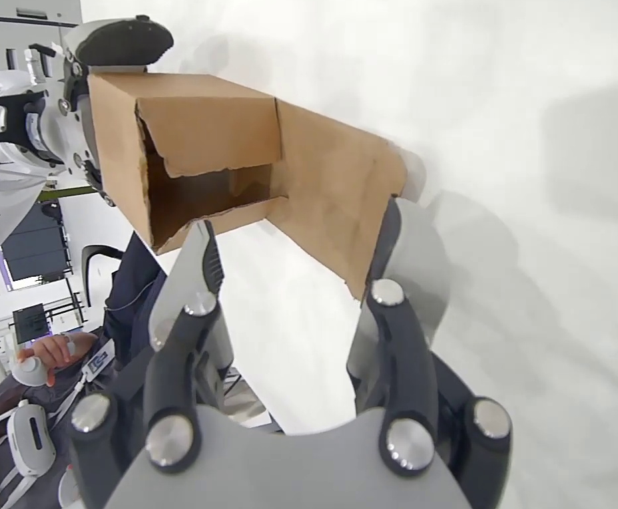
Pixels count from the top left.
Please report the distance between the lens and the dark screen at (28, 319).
I'd say 193.2 in.
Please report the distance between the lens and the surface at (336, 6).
I'd say 5.0 in.
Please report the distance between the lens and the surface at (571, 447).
I'd say 4.6 in.
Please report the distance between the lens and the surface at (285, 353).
I'd say 10.3 in.
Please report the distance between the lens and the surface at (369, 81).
I'd say 5.1 in.
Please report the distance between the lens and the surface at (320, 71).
I'd say 5.8 in.
